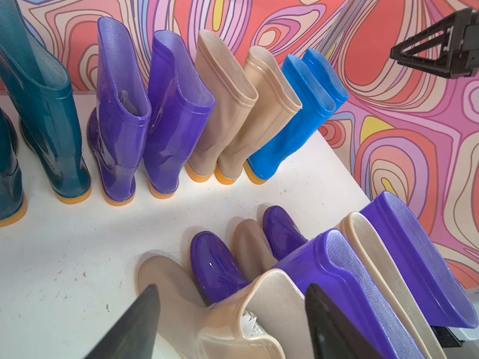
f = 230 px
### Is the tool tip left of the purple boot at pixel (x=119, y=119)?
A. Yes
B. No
B.

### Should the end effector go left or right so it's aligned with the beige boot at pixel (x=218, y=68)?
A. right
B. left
B.

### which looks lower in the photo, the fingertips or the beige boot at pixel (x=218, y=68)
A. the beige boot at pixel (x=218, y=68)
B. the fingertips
B.

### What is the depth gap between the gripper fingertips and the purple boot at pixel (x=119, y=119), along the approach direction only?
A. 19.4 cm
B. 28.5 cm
A.

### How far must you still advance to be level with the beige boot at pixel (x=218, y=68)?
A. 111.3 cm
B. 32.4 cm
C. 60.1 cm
B.

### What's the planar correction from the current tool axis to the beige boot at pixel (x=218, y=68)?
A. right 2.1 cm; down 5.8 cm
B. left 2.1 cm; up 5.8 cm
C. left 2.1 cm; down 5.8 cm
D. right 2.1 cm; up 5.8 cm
B.

